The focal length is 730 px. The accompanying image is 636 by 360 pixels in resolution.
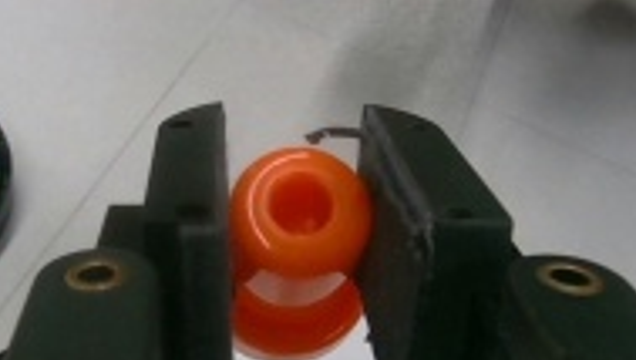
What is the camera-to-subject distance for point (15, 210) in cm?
19.3

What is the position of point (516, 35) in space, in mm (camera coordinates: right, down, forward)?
(77, -56, 302)

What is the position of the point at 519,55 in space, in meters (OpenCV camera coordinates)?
(0.076, -0.047, 0.294)

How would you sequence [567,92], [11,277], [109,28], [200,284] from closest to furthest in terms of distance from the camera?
[200,284] < [11,277] < [109,28] < [567,92]

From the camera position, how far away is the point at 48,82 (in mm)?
225

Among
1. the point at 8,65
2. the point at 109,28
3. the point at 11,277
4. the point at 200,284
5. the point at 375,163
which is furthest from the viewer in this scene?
the point at 109,28

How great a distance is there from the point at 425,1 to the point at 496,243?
0.770 feet

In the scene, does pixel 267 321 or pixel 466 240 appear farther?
pixel 267 321

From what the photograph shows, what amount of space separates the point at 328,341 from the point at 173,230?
3.7 cm

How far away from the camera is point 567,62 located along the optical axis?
0.980 feet

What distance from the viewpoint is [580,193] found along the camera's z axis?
0.834 ft

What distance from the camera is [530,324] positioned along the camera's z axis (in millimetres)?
70

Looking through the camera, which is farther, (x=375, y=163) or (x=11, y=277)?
(x=11, y=277)

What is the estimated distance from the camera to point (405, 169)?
3.63 inches

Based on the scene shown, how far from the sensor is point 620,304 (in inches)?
2.86

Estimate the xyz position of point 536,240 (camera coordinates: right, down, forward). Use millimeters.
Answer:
(67, 19, 235)

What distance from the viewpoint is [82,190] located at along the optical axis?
0.665ft

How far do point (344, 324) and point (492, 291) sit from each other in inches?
1.12

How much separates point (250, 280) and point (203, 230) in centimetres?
2.6

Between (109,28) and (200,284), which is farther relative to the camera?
(109,28)

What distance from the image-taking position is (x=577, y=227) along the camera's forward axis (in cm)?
24.3

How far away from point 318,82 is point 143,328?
0.649ft
